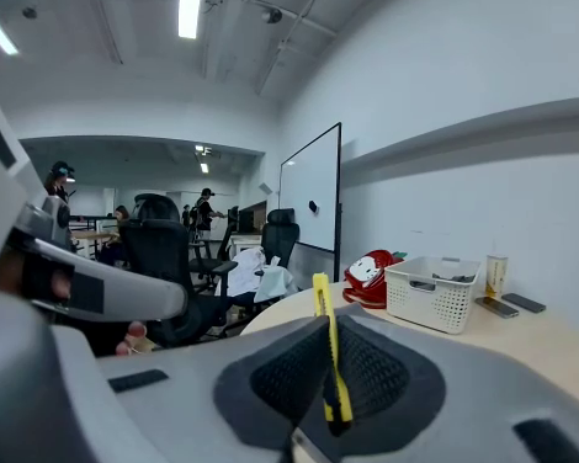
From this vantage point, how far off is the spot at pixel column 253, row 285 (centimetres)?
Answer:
152.3 centimetres
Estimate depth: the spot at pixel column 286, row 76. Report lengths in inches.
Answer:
89.0 inches
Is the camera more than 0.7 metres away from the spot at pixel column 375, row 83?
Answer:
yes
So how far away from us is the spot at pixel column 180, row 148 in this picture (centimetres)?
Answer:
459.0 centimetres
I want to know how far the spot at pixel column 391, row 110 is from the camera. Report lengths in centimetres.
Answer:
85.1 centimetres
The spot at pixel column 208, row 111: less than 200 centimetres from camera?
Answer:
no
